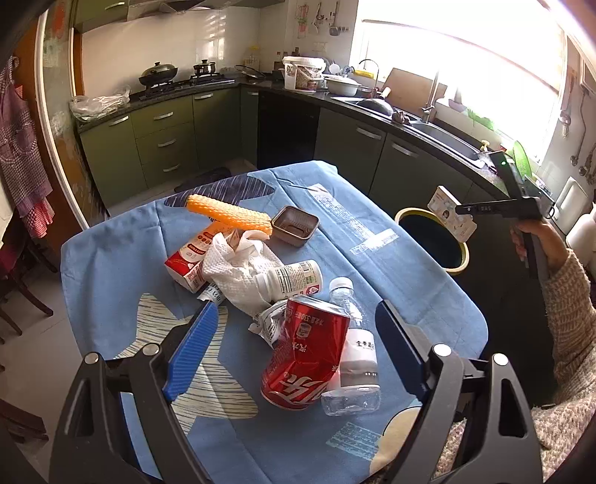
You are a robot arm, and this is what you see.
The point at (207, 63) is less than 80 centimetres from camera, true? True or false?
false
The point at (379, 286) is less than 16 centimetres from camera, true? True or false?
false
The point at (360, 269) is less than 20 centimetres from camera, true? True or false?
false
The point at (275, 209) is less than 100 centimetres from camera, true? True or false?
true
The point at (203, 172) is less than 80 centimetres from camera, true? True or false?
false
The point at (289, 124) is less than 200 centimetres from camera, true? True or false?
true
